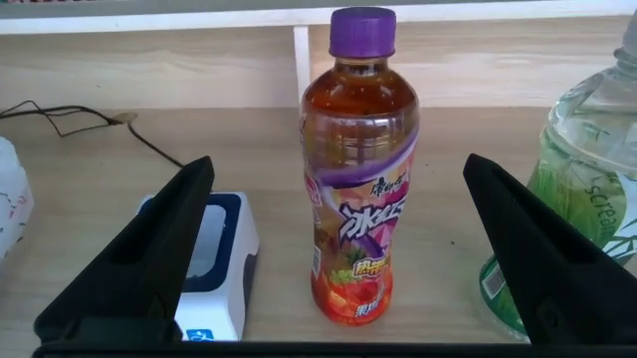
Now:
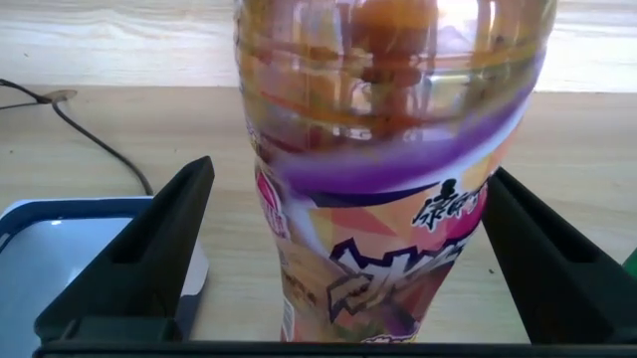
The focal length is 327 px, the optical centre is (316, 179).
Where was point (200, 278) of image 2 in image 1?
[255, 247]
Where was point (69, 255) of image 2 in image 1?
hidden
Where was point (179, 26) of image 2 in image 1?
[220, 61]
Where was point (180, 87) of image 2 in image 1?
[218, 108]
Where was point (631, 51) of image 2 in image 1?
[582, 73]
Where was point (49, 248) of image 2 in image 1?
hidden
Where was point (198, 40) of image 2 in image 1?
[234, 72]
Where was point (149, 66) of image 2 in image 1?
[194, 92]
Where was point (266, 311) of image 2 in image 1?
[303, 267]
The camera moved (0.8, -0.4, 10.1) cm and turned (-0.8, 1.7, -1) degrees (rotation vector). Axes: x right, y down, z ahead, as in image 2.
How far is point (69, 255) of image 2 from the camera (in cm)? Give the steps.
Match in image 1: hidden, so can't triangulate
Estimated depth ≈ 14.9 cm
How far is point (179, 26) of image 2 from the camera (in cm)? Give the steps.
Match in image 1: (220, 61)
Lens distortion: small
Corrected for the turn = (220, 61) rotated by (0.8, -1.7, 1) degrees = (211, 53)
Disparity in x = 211 − 179 = 32 px
Pixels from centre = 211 − 316 = -105 px
Depth = (focal length × move right − pixels from centre × move ahead) / disparity = (327 × 0.8 − (-105) × 10.1) / 32 = (261.6 − (-1060.5)) / 32 = 1322.1 / 32 = 41.3 cm
